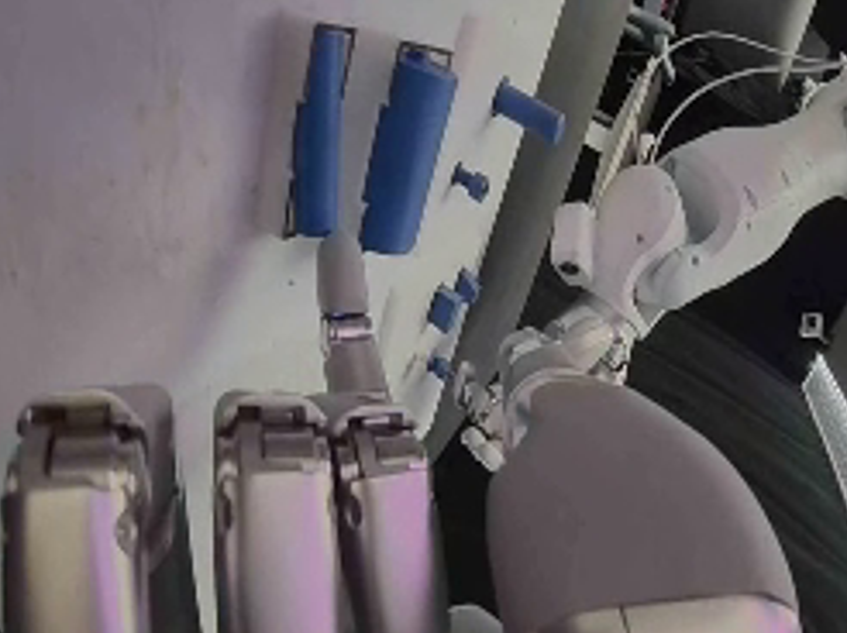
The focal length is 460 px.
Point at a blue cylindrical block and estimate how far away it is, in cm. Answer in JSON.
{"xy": [411, 122], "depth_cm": 15.2}
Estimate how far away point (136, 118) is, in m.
0.088
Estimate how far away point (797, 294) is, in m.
2.392
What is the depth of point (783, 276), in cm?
240.1
